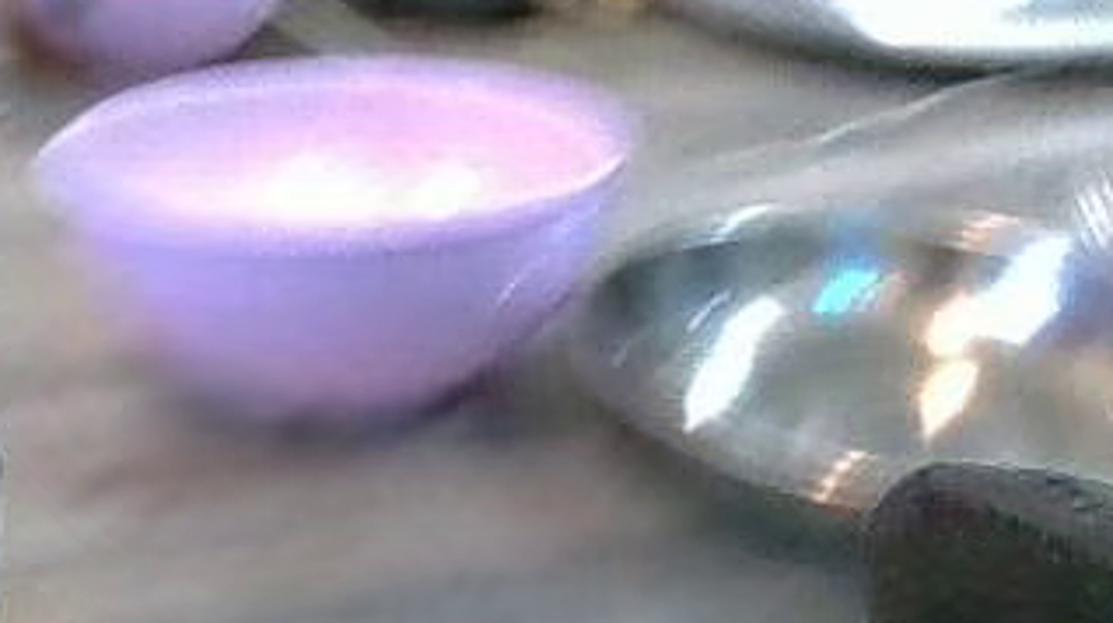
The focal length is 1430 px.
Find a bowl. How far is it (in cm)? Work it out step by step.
Pixel: (281, 299)
Opposite edges: (78, 239), (596, 239)
Size in pixels = 596 − 78 = 518 px
True size ≈ 12.2 cm
Depth = focal length × true size / size in pixels = 1430 × 12.2 / 518 = 33.7 cm
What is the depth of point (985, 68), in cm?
65.5
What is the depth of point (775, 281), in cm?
38.1
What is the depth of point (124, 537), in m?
0.312
